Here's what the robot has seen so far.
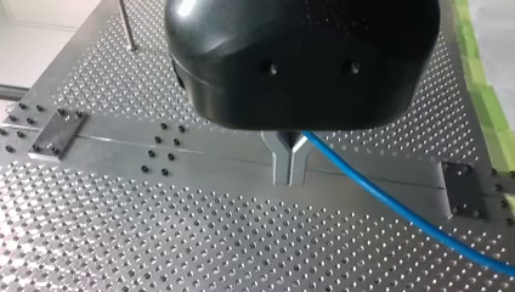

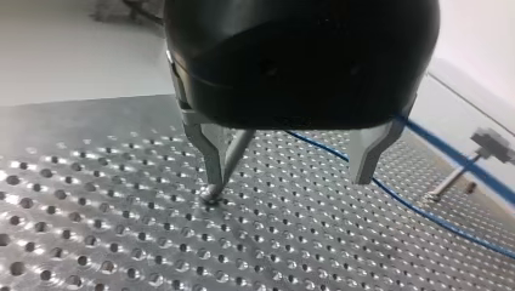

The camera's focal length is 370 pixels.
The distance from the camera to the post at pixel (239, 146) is 26.6 cm.
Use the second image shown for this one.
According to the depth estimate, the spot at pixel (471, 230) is 48.4 cm from the camera.
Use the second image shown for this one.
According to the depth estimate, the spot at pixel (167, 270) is 23.4 cm from the camera.
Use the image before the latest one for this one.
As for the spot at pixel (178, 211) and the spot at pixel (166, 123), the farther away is the spot at pixel (166, 123).
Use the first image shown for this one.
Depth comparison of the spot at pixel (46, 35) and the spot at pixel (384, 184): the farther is the spot at pixel (46, 35).
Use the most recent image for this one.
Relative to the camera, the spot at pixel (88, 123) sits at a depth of 30.0 cm.
